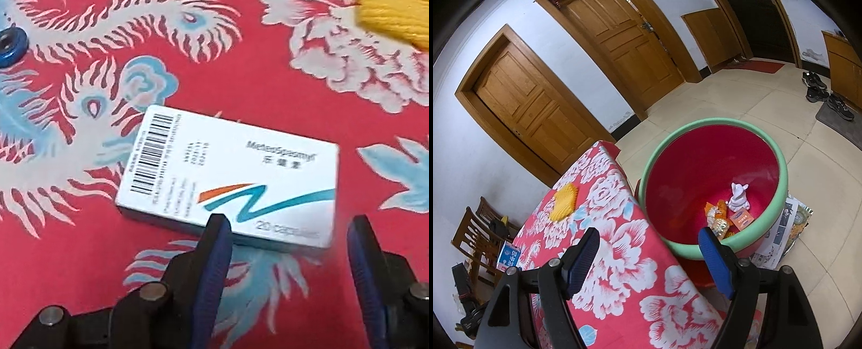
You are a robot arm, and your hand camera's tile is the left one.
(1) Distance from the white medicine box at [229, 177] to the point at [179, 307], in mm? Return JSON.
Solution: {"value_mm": 73}
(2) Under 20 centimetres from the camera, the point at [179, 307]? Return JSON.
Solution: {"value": true}
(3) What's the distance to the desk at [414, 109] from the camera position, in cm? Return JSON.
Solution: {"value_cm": 18.9}
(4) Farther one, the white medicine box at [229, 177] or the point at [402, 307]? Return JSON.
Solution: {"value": "white medicine box at [229, 177]"}
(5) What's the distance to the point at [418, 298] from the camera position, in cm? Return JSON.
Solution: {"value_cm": 6.9}
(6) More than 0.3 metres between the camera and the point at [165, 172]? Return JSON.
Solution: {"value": false}
